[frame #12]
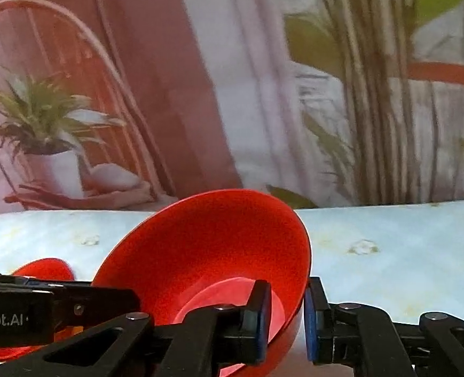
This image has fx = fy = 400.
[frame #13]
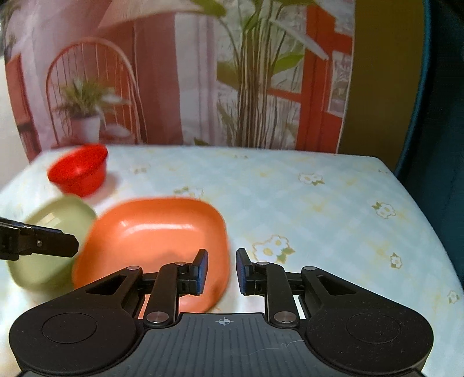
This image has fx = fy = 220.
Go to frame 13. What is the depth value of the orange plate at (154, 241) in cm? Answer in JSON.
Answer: {"result_cm": 23.4}
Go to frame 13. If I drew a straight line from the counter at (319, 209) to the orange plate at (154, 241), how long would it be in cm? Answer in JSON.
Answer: {"result_cm": 22.3}
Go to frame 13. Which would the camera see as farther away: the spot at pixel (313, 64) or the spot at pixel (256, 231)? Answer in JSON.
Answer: {"result": "spot at pixel (313, 64)"}
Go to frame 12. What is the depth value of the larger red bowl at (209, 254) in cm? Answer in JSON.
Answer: {"result_cm": 21.6}
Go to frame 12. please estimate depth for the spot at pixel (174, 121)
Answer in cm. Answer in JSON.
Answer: {"result_cm": 48.8}
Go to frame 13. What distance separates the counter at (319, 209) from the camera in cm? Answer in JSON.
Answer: {"result_cm": 28.5}
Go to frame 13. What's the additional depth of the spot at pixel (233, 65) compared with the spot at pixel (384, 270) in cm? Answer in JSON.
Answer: {"result_cm": 21.9}
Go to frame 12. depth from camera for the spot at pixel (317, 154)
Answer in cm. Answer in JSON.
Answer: {"result_cm": 43.6}
